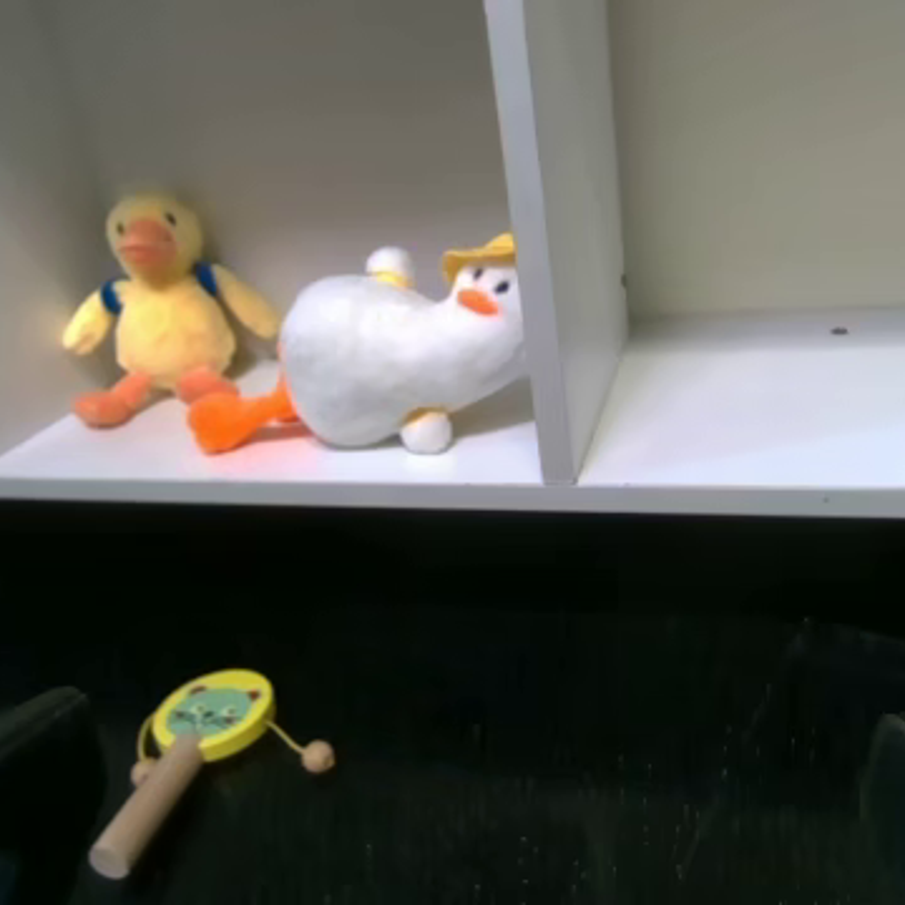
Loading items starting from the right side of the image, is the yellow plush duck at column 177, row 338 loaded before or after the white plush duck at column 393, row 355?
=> after
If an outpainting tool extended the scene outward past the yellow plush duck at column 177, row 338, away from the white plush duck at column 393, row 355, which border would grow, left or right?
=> left
